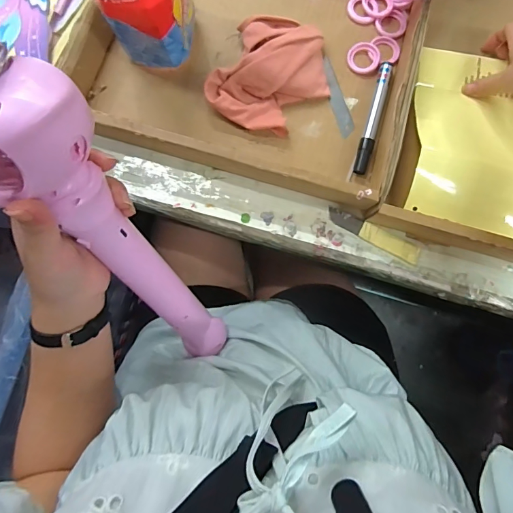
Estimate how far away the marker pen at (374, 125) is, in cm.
44.5
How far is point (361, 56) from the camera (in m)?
0.456
